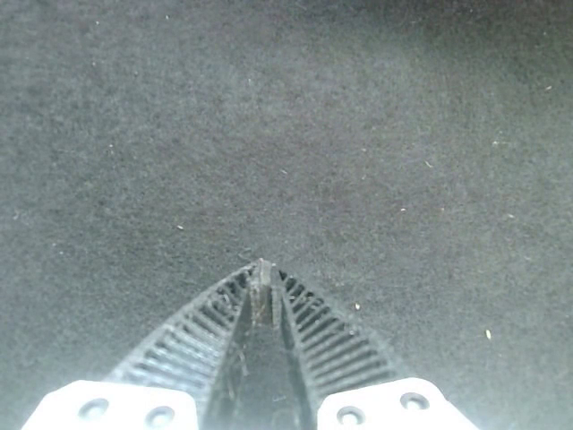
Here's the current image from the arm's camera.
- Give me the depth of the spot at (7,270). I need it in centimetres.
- about 15.7 cm
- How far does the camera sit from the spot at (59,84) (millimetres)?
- about 169 mm
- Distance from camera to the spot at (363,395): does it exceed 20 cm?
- no
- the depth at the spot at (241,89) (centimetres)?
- about 16.4 cm
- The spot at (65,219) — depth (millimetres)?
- about 159 mm
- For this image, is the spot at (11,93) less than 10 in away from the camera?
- yes
